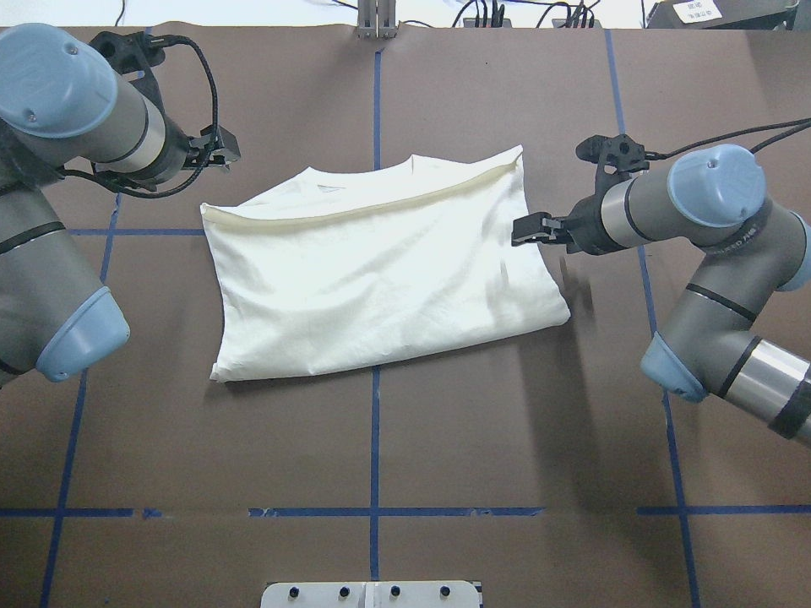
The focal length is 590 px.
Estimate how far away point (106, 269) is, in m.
0.87
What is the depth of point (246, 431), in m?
0.79
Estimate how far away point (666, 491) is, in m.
0.77
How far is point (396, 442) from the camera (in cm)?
78.7
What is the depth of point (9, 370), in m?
0.46
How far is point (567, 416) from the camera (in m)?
0.80
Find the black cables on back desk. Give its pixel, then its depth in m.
(484, 10), 1.138 m
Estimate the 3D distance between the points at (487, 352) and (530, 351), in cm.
6.0
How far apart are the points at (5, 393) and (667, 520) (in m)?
0.89
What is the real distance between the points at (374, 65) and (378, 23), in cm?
6.7
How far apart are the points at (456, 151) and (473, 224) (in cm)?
14.8
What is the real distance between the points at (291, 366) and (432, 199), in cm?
33.4
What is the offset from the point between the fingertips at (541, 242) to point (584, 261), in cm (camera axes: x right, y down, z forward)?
7.4, 2.4, 4.0
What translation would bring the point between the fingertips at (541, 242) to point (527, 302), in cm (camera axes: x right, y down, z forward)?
-2.5, 8.6, -1.8
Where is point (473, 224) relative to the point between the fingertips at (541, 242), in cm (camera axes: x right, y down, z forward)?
-9.4, -3.1, 3.0
